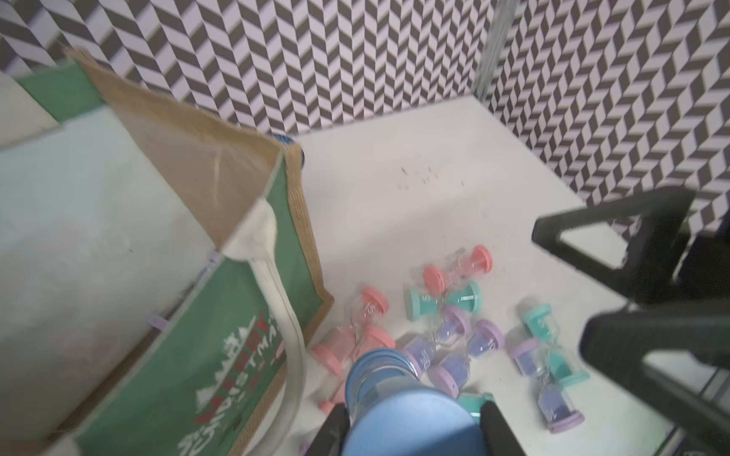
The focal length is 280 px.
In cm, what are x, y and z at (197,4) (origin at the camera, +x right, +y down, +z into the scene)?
(-22.8, -28.7, 43.1)

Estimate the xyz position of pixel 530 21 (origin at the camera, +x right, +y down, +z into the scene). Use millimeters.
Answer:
(362, -420, 612)

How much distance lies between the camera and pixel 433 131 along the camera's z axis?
63.8cm

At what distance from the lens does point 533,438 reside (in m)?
0.31

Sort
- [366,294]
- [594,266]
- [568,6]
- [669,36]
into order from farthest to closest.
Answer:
[568,6], [669,36], [366,294], [594,266]

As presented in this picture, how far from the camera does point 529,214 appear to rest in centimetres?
51.5

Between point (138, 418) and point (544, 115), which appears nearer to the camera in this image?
point (138, 418)

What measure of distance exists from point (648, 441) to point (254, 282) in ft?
1.63

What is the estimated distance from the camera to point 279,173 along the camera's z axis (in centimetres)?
18.9

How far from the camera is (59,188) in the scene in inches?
9.62

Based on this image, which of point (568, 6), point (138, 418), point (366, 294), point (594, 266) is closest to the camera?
point (138, 418)

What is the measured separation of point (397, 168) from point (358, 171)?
7.7cm

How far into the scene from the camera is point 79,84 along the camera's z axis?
236 mm

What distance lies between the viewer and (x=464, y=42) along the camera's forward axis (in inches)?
26.14

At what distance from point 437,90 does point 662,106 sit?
439 millimetres

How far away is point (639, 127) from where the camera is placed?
49.0cm

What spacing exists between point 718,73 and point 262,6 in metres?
0.69

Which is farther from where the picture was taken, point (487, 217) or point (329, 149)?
point (329, 149)

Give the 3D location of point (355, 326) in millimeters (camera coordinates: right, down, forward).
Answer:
(-10, 116, 348)

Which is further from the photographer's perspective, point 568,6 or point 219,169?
point 568,6

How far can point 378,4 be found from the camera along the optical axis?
53.0 centimetres

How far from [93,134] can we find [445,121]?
60.2 centimetres

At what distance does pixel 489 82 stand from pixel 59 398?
0.93m
